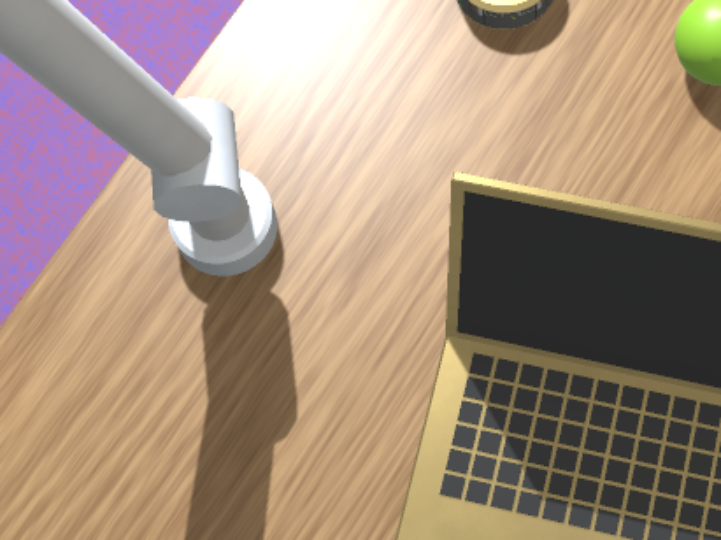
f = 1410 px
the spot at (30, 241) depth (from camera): 2.153 metres
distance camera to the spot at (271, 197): 1.142 metres
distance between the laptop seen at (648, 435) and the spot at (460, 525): 0.152 metres
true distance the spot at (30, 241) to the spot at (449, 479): 1.270 metres
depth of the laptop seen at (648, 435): 1.031 metres
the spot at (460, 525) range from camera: 1.022 metres
